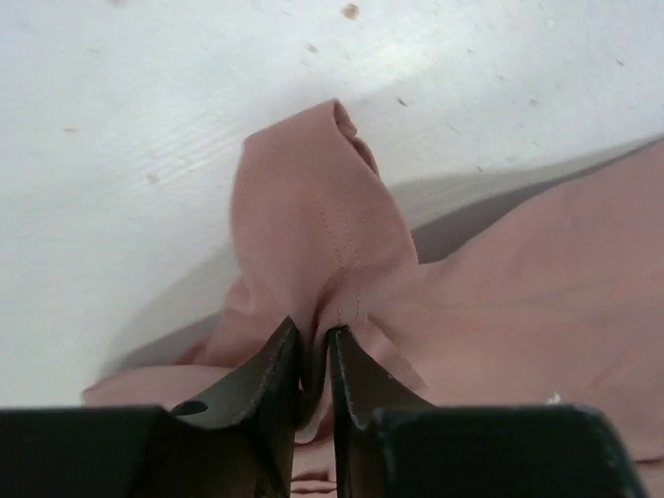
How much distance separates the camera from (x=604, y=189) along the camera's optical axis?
209 millimetres

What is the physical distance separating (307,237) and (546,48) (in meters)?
0.149

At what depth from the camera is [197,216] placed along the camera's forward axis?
8.53 inches

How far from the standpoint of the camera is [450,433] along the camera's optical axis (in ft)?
0.107

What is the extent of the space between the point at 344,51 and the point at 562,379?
22.6 centimetres

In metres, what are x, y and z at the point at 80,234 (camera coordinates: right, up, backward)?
(-0.142, 0.010, -0.220)

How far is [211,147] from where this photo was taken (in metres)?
0.205

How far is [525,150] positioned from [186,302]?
203mm

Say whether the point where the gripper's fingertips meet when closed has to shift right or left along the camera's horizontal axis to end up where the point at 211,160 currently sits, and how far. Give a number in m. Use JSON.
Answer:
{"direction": "left", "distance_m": 0.057}

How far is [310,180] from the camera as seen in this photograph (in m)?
0.155

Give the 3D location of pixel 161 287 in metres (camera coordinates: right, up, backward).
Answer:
(-0.101, -0.020, -0.230)

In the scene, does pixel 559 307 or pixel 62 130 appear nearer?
pixel 62 130

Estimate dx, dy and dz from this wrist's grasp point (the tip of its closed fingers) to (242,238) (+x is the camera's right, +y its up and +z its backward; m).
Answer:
(-0.029, 0.030, -0.009)

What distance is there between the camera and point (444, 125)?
20.2 cm

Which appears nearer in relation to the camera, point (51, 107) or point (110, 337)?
point (51, 107)

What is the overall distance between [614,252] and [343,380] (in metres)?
0.203

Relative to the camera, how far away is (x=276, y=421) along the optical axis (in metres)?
0.082

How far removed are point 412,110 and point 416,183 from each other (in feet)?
0.119

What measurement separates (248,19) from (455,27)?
0.097 metres

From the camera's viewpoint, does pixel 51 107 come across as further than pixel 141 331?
No

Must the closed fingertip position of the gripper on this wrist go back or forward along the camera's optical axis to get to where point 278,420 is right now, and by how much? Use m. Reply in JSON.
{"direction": "back", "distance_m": 0.062}

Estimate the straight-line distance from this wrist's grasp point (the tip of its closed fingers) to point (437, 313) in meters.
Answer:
0.094

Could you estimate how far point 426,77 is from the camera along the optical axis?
195mm

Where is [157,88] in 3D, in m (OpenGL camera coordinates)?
(-0.089, 0.080, -0.196)

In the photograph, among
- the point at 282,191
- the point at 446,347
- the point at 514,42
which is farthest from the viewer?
the point at 446,347

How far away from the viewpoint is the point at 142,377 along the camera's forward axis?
23.7 centimetres

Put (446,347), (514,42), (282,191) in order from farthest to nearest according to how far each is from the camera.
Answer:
(446,347) → (514,42) → (282,191)
